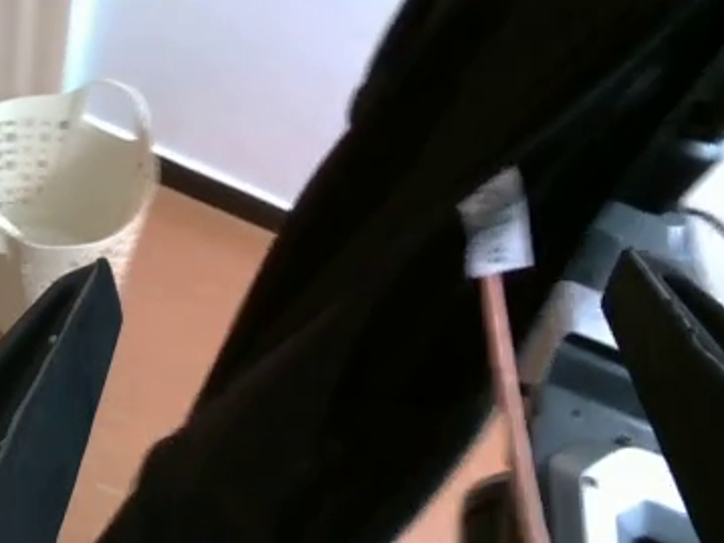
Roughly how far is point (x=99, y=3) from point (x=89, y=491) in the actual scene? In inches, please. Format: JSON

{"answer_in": 39.4}

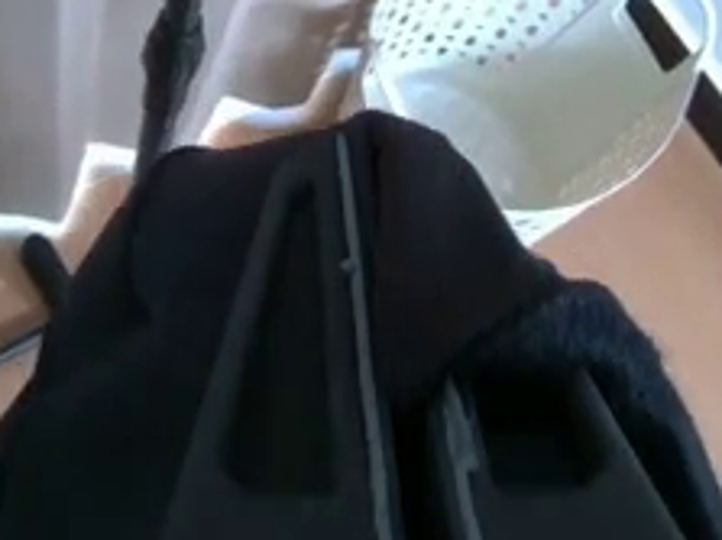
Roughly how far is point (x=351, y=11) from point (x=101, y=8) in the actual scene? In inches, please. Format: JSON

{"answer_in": 14.2}

